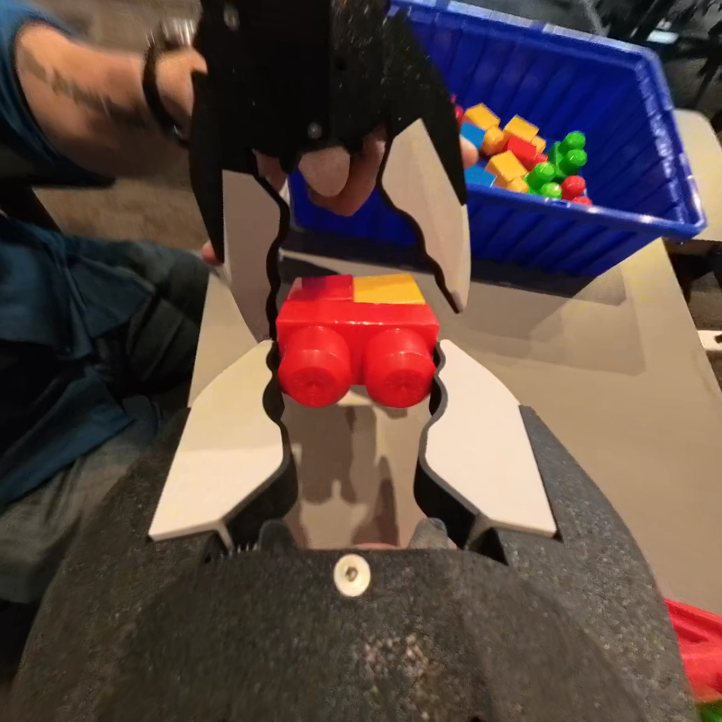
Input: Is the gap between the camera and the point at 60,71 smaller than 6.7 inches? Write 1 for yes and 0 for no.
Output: 0
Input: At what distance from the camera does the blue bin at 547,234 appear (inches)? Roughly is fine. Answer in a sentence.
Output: The depth of the blue bin at 547,234 is 13 inches.
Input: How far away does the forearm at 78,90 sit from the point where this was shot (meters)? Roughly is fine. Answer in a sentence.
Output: In this image, the depth of the forearm at 78,90 is roughly 0.22 meters.
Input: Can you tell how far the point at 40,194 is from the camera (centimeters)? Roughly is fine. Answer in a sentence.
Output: From the lens, the point at 40,194 is about 122 centimeters away.
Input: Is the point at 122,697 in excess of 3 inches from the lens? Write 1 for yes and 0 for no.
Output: 0
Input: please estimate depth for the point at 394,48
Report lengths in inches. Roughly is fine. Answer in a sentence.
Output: From where the picture was taken, the point at 394,48 is about 5 inches away.
